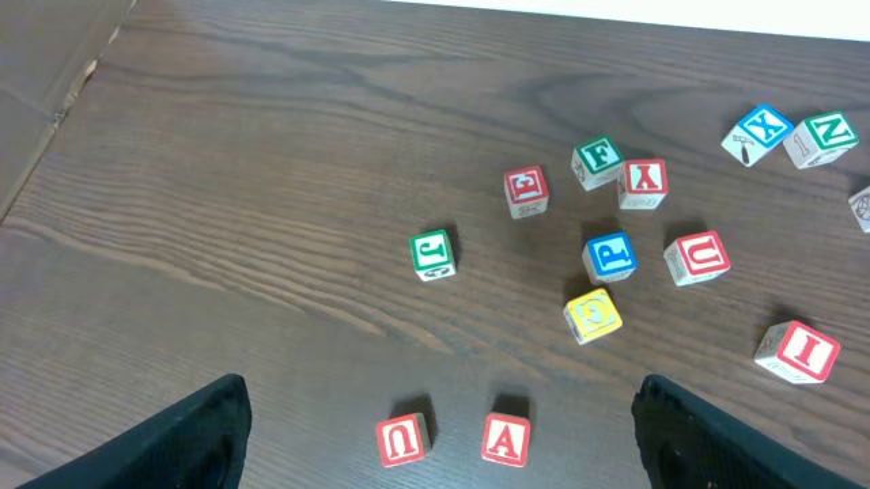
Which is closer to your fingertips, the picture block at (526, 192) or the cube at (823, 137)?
The picture block.
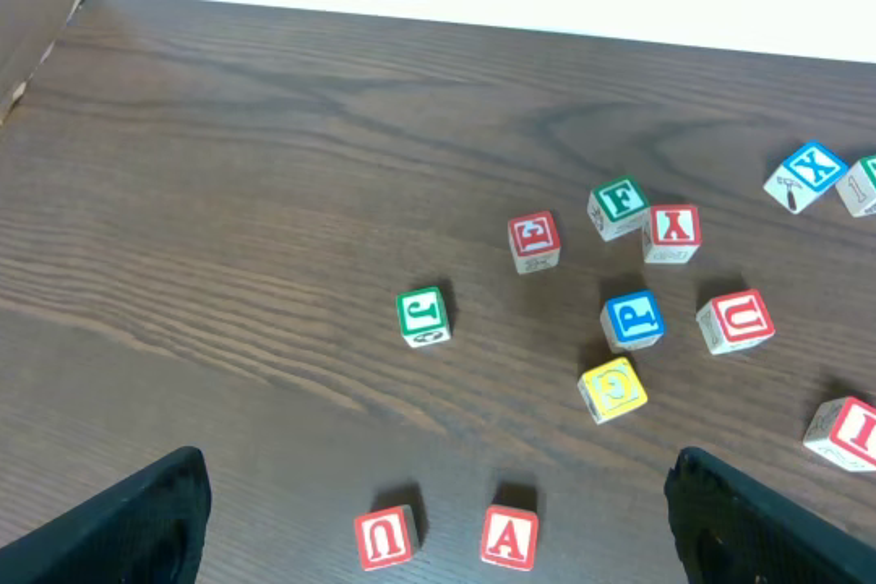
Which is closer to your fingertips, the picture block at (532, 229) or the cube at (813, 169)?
The picture block.
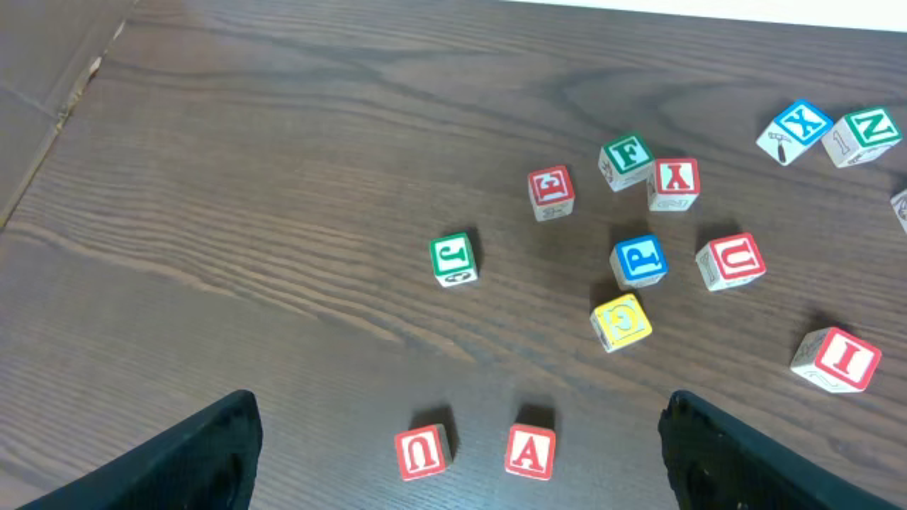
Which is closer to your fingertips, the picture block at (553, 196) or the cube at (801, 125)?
The picture block.
